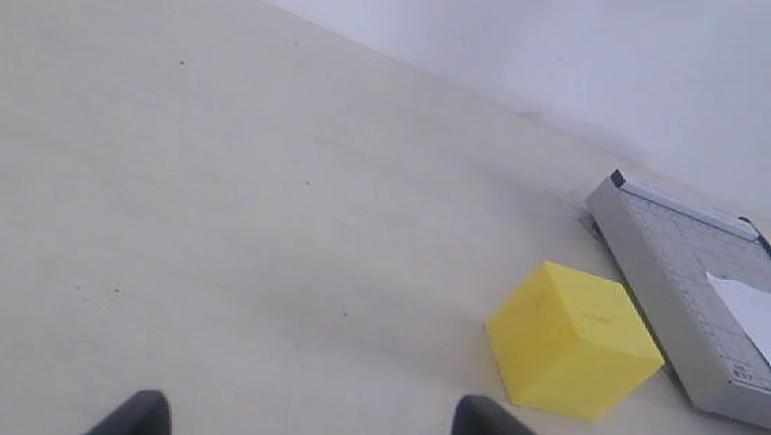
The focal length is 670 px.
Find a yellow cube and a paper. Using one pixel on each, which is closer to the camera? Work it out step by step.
Yellow cube: at (573, 347), depth ≈ 35.3 cm
Paper: at (747, 302), depth ≈ 52.8 cm
Compare the depths: 35.3 < 52.8
Closer: yellow cube
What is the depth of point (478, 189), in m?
0.551
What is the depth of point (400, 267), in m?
0.432
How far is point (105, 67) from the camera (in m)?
0.443
